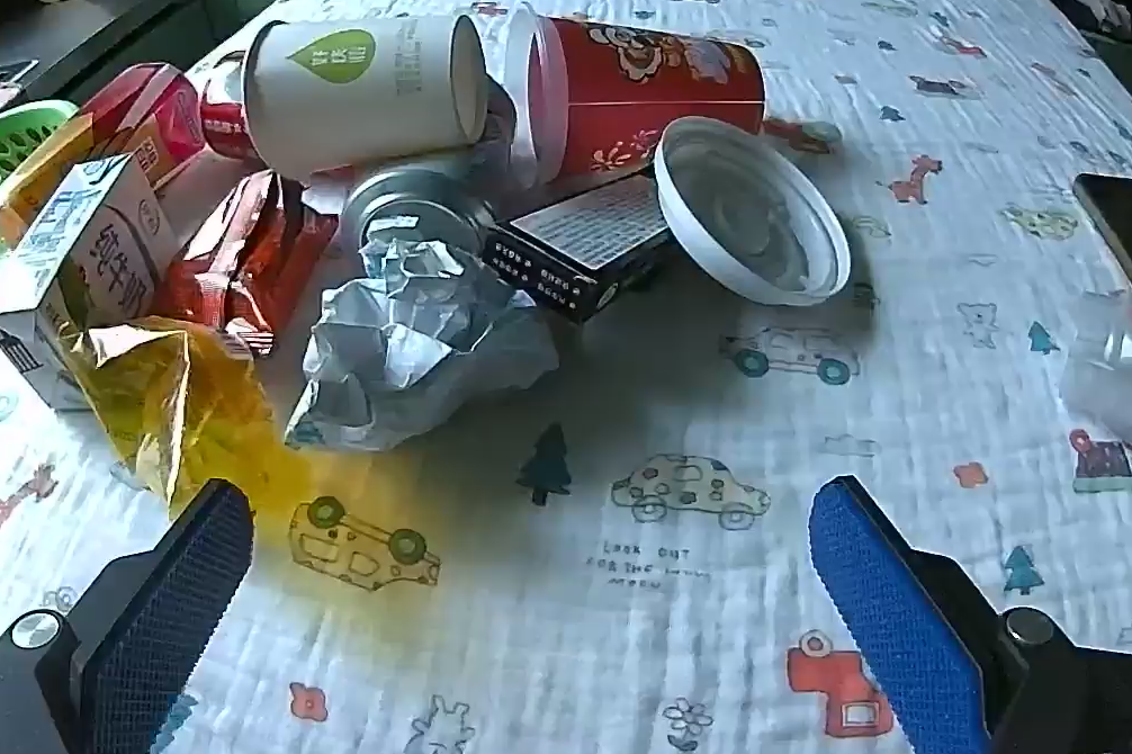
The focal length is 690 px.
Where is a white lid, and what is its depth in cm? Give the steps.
Location: (737, 202)
Edges: (664, 133), (828, 296)
Span in the image = √((828 - 664)² + (296 - 133)²) = 231 px
Real span ≈ 9.3 cm
Distance = focal length · real span / span in the image = 690 · 9.3 / 231 = 27.8 cm
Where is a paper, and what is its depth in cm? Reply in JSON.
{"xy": [424, 333], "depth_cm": 21.1}
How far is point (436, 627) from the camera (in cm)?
19.0
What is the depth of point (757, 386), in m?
0.24
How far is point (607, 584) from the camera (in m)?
0.20
